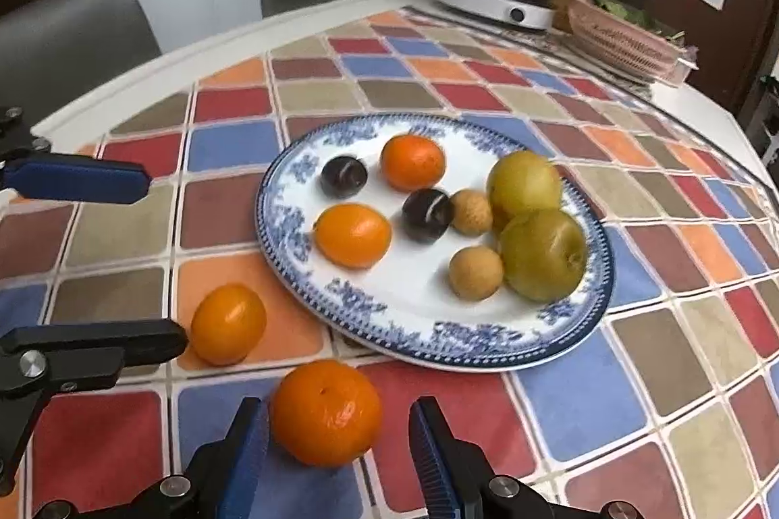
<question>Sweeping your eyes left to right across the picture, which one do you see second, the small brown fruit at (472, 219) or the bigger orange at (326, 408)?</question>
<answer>the small brown fruit</answer>
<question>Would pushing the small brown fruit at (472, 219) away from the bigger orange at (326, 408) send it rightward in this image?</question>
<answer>yes</answer>
